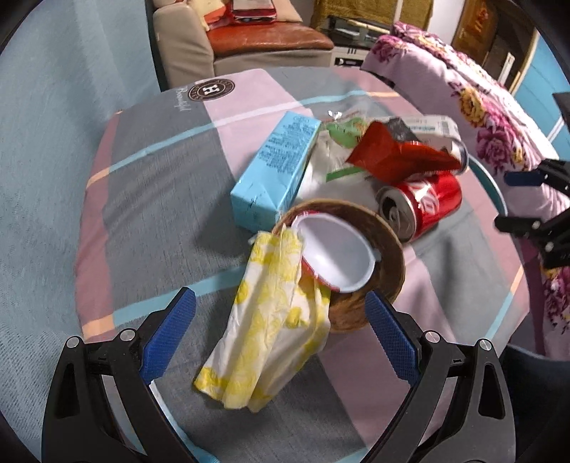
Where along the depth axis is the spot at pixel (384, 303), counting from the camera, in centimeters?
9.0
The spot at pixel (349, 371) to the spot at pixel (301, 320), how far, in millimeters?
68
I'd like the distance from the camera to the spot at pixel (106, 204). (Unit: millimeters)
196
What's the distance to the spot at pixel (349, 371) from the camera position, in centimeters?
14.2
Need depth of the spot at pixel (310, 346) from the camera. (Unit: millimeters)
124
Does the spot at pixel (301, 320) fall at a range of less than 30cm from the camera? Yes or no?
yes
